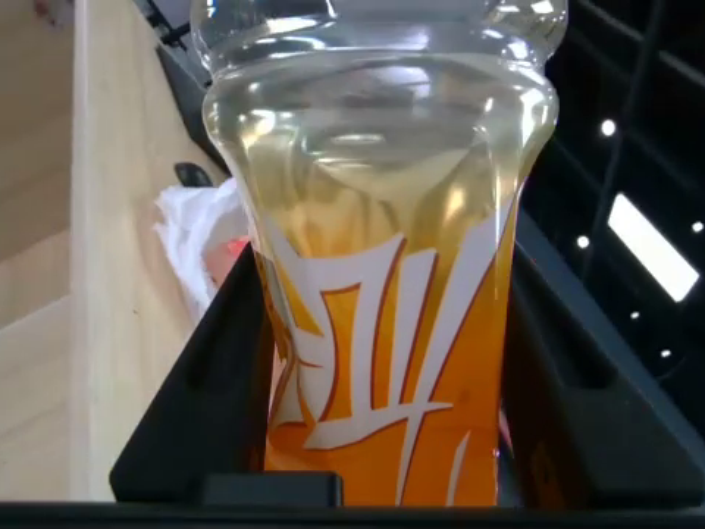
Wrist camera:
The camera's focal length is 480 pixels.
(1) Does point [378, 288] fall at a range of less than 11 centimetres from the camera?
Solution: Yes.
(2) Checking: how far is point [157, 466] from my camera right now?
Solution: 6.8 centimetres.
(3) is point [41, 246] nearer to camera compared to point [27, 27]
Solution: No.
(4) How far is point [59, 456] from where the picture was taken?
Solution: 30.2 centimetres.
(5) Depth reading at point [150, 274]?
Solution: 49.6 centimetres.
